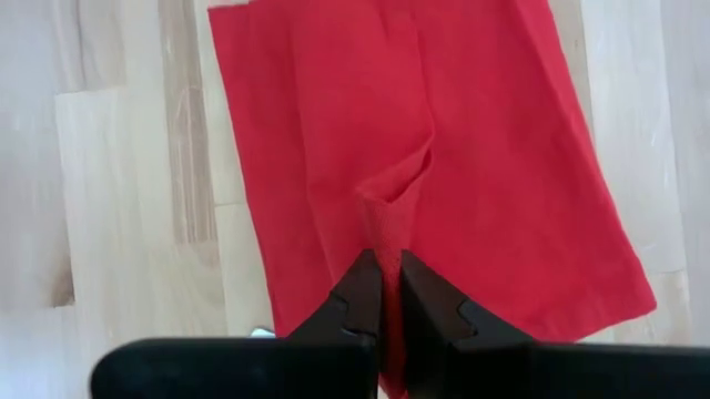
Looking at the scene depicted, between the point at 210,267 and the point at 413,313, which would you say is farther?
the point at 210,267

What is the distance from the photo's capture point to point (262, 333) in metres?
0.221

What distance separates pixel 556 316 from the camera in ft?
0.688

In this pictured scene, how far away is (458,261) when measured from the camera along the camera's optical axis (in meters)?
0.211

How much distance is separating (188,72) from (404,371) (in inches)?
8.38

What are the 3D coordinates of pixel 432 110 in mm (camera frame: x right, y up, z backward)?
(44, 54, -212)

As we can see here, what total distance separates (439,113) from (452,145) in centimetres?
2.0

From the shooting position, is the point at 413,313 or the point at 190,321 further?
the point at 190,321

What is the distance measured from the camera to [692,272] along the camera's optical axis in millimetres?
218

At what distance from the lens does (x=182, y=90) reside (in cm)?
22.0

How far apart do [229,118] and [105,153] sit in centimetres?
8.0

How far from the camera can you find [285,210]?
21.7cm

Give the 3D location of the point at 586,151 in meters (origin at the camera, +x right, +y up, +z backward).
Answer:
(0.134, 0.029, -0.210)

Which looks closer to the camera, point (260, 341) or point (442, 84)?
point (260, 341)

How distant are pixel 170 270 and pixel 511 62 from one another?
0.792ft

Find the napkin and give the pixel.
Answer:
(387, 226)

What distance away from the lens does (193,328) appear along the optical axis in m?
0.222

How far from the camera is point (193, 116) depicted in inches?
8.65
